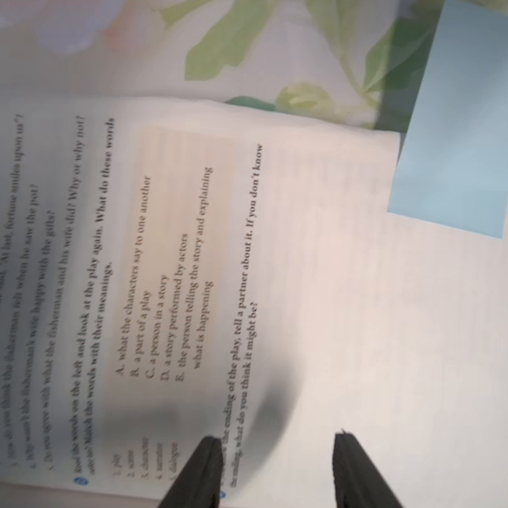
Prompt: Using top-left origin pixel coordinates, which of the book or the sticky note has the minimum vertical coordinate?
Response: the sticky note

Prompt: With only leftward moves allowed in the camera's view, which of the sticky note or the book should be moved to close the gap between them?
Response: the sticky note

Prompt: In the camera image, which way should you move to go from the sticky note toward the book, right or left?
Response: left

